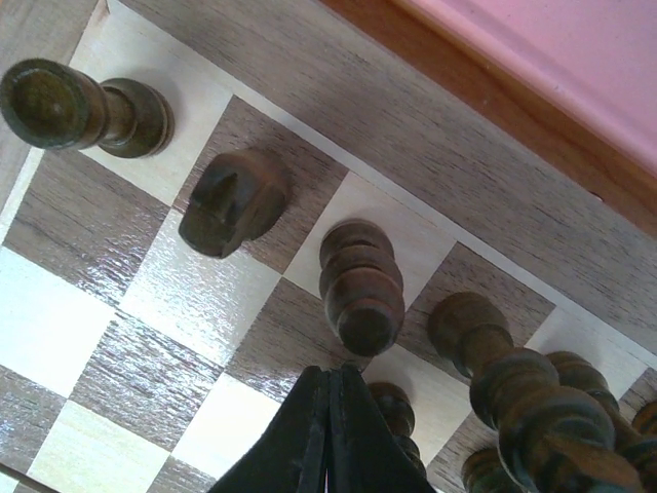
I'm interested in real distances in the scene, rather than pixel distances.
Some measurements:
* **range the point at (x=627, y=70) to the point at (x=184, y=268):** 12.7 centimetres.
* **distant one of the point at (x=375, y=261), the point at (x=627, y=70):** The point at (x=627, y=70).
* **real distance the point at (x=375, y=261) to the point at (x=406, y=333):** 3.9 centimetres.
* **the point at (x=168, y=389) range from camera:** 10.4 centimetres.
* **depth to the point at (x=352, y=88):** 8.8 centimetres.
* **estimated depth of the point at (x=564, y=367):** 9.5 centimetres.
